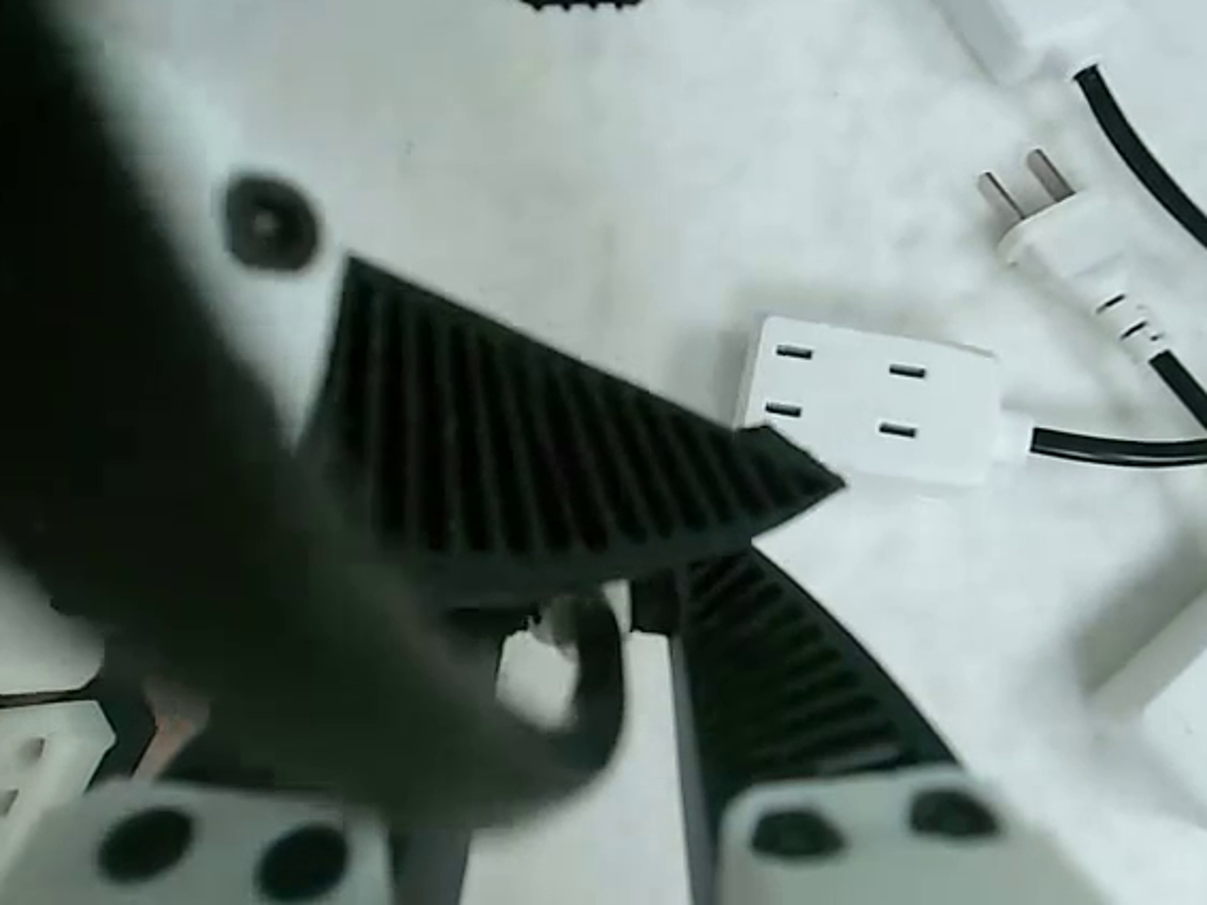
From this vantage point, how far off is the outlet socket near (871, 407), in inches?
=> Approximately 7.2 inches.
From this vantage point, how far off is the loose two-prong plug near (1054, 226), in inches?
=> Approximately 8.1 inches.
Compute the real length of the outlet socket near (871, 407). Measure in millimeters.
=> Probably 49 millimeters.
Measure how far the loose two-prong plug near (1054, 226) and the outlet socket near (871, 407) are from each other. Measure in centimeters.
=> Roughly 6.2 centimeters.
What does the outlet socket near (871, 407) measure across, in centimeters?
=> roughly 2.8 centimeters
